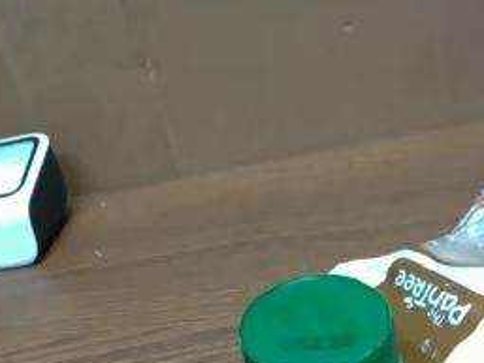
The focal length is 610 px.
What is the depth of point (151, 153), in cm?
66.5
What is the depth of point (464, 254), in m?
0.362
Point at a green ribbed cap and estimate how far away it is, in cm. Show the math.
Pixel: (315, 330)
Endpoints: (246, 362), (392, 330)
Apparent size = √((392 - 246)² + (362 - 330)²) = 149 px
Actual size ≈ 5.9 cm
Depth = focal length · actual size / apparent size = 610 · 5.9 / 149 = 24.2 cm
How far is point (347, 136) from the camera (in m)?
0.610
